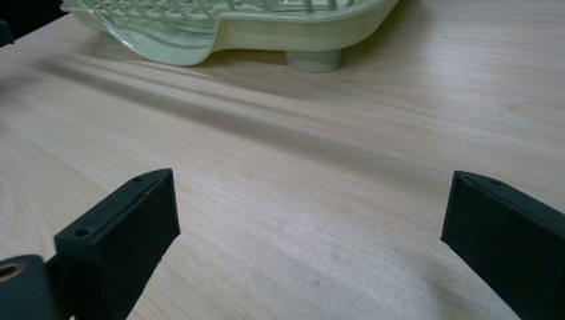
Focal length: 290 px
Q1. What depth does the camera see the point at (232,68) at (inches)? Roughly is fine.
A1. Looks like 10 inches.

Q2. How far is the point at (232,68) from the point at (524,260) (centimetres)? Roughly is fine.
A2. Just about 23 centimetres.

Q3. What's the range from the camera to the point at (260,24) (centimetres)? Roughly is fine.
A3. Looks like 20 centimetres.

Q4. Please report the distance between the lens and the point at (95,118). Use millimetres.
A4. Estimated at 247 millimetres.

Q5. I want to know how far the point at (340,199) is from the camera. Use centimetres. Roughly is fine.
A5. About 14 centimetres.

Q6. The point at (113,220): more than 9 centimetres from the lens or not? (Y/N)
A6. N

